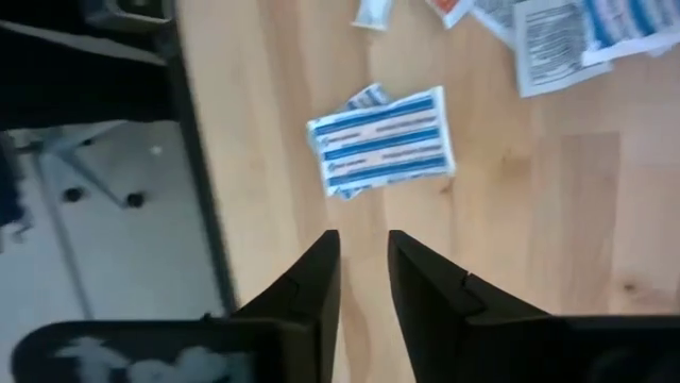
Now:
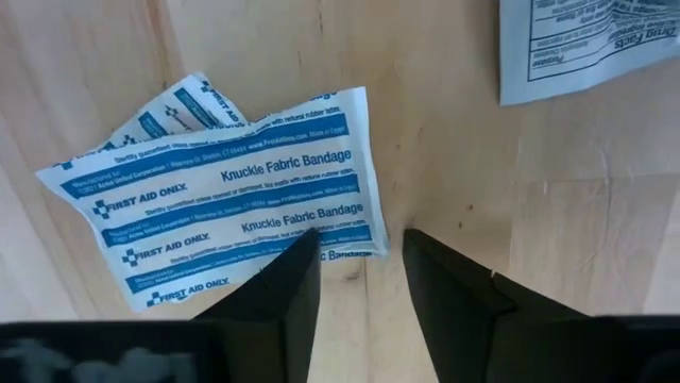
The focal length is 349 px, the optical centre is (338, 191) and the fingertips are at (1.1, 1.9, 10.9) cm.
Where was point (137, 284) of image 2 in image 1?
[332, 182]
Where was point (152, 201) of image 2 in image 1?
[345, 140]
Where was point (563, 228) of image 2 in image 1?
[561, 161]
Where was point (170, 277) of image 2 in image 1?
[346, 180]
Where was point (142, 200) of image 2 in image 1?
[341, 139]
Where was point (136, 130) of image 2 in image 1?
[346, 107]
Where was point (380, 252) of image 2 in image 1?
[450, 172]
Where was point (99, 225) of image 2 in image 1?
[323, 149]
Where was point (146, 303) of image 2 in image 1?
[333, 192]
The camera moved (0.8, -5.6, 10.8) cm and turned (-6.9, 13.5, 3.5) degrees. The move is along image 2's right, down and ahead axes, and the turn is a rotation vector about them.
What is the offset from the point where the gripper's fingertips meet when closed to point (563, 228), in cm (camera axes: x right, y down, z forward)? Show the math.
Same point in image 1: (561, 161)
Lens distortion: small
Without the rotation = (561, 161) rotated by (6.9, -13.5, -3.5) degrees = (458, 113)
Disparity in y = 113 − 228 = -115 px
Pixels from centre = 113 − 191 = -78 px
Depth = (focal length × move down − pixels from centre × move ahead) ÷ disparity = (349 × (-5.6) − (-78) × 10.8) ÷ (-115) = (-1954.4 − (-842.4)) ÷ (-115) = -1112 ÷ (-115) = 9.7 cm
Right of the camera = (x − centre x) × depth ÷ focal length = (563 − 338) × 9.7 ÷ 349 = 6.3 cm
Down from the camera = (y − centre y) × depth ÷ focal length = (228 − 191) × 9.7 ÷ 349 = 1.0 cm
From the fingertips = (right, down, depth) − fingertips = (6.3, 1.0, 9.7) − (1.1, 1.9, 10.9) = (5.2, -0.9, -1.2) cm
Between the fingers? no
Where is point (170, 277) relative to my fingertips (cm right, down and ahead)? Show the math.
Same point in image 1: (346, 180)
Lens distortion: small
Without the rotation = (346, 180) rotated by (6.9, -13.5, -3.5) degrees = (260, 139)
Disparity in y = 139 − 277 = -138 px
Pixels from centre = 139 − 191 = -52 px
Depth = (focal length × move down − pixels from centre × move ahead) ÷ disparity = (349 × (-5.6) − (-52) × 10.8) ÷ (-138) = (-1954.4 − (-561.6)) ÷ (-138) = -1392.8 ÷ (-138) = 10.1 cm
Right of the camera = (x − centre x) × depth ÷ focal length = (170 − 338) × 10.1 ÷ 349 = -4.9 cm
Down from the camera = (y − centre y) × depth ÷ focal length = (277 − 191) × 10.1 ÷ 349 = 2.5 cm
From the fingertips = (right, down, depth) − fingertips = (-4.9, 2.5, 10.1) − (1.1, 1.9, 10.9) = (-6.0, 0.6, -0.8) cm
Between the fingers? no
